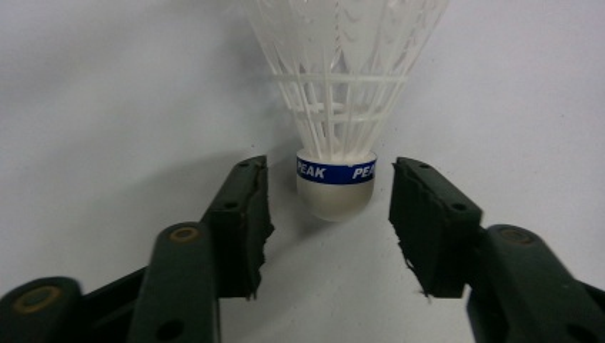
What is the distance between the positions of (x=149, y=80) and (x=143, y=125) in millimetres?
15

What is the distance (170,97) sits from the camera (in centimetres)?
10.4

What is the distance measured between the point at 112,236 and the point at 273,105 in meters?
0.071

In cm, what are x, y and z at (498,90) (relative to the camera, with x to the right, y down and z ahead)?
(7.9, -3.2, 12.3)

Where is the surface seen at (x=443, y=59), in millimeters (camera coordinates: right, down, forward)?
(55, -43, 118)

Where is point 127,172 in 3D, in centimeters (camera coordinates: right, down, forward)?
(-5.8, 0.0, 10.4)

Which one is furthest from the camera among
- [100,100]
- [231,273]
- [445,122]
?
[445,122]

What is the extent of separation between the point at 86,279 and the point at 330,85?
4.06 inches

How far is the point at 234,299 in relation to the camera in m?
0.113

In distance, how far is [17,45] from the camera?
0.314 ft

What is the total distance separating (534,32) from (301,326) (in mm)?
149

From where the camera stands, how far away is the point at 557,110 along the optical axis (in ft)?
0.422

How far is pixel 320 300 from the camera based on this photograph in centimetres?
11.8

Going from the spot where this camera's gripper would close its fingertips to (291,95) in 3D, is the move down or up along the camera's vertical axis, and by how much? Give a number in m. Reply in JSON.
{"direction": "up", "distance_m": 0.026}

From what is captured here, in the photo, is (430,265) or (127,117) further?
(127,117)

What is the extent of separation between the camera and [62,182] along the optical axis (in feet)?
0.330

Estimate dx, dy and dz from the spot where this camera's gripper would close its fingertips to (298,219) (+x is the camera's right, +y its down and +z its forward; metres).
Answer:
(-0.011, 0.011, 0.002)

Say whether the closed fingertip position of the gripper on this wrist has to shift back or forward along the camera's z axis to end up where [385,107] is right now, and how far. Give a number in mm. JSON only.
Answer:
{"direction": "back", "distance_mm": 30}

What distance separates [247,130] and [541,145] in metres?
0.121

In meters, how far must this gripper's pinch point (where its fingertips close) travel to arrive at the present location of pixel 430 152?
0.043

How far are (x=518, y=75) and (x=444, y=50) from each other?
3.4 cm

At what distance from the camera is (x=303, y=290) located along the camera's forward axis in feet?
0.383

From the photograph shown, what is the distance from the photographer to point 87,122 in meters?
0.101

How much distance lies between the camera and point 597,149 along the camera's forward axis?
0.437 feet

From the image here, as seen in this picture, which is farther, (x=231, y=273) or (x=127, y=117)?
(x=127, y=117)

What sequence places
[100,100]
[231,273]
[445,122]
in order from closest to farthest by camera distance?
1. [231,273]
2. [100,100]
3. [445,122]

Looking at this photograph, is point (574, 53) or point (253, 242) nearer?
point (253, 242)
